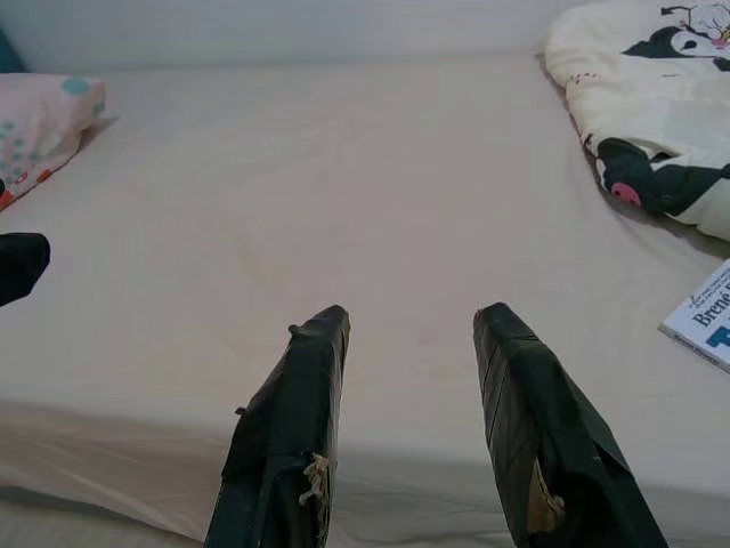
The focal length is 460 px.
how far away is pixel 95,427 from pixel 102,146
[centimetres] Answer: 59.7 centimetres.
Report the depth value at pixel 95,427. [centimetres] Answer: 47.2 centimetres.
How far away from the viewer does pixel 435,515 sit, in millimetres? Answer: 413 millimetres.
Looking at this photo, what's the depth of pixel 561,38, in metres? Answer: 0.807 metres.
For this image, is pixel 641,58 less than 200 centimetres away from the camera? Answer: Yes.
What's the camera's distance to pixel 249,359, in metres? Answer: 0.466 metres.
